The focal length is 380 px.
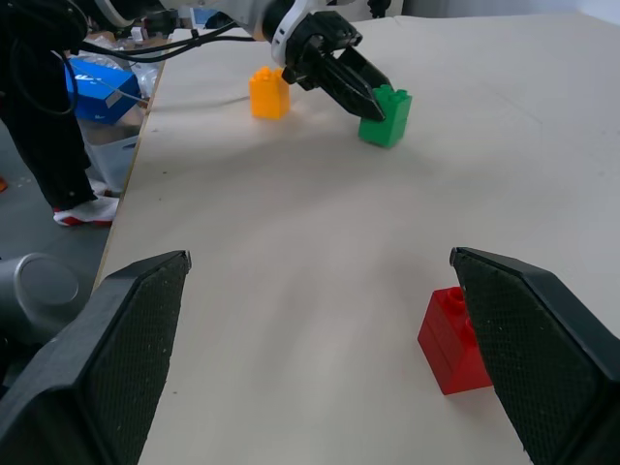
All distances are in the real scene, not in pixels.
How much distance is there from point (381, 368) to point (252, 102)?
11.14 inches

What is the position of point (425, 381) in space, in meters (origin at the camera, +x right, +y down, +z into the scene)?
(0.056, 0.069, 0.175)

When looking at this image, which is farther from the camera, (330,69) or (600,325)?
(330,69)

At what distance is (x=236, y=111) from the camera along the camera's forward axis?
389mm

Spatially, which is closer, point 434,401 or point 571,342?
point 571,342

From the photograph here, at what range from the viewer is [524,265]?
79 mm

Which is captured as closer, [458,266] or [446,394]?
[458,266]

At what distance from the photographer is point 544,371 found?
6.7cm

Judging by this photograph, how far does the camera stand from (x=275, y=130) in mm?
357

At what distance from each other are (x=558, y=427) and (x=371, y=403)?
113 millimetres

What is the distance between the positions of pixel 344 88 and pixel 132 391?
0.280 metres

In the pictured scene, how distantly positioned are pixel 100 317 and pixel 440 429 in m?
0.147

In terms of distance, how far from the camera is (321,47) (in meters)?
0.298

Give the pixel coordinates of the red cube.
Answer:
(456, 341)

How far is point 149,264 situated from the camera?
8.4cm

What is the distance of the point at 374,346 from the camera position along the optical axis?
0.190 meters

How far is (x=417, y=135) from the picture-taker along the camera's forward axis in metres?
0.354

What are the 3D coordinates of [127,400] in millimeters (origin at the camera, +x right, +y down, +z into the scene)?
(-31, 29, 66)
